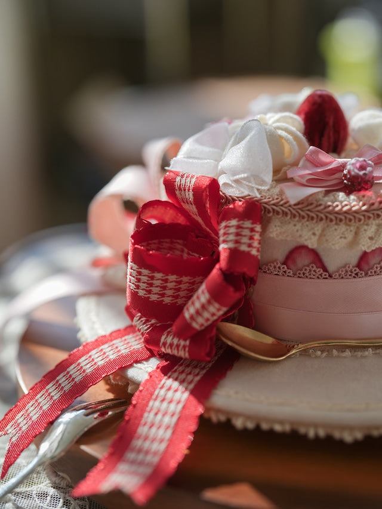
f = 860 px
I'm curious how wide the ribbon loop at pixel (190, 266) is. 0.058 m.
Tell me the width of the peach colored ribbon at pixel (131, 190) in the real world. 0.023 m.
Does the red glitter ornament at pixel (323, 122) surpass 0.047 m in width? No.
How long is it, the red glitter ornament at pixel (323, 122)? 0.033 m.
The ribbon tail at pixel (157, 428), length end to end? 0.088 m.
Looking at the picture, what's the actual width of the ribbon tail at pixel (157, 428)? 0.030 m.
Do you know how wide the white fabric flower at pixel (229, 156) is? 0.042 m.
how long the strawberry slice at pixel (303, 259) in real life 0.016 m.
